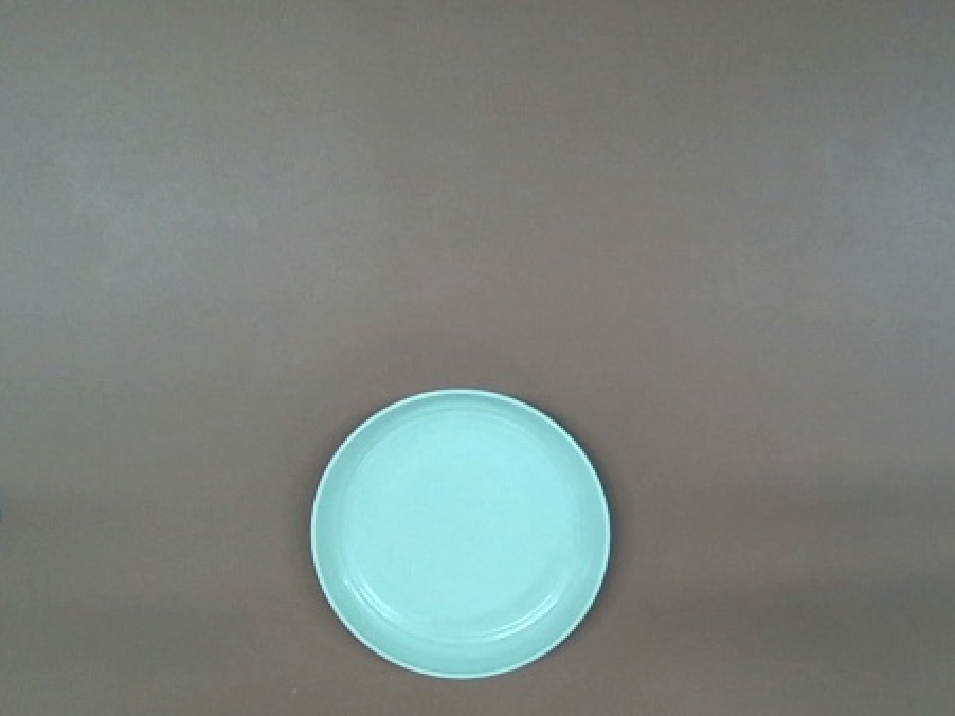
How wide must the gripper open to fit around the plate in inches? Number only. 7.8
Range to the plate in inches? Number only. 22.1
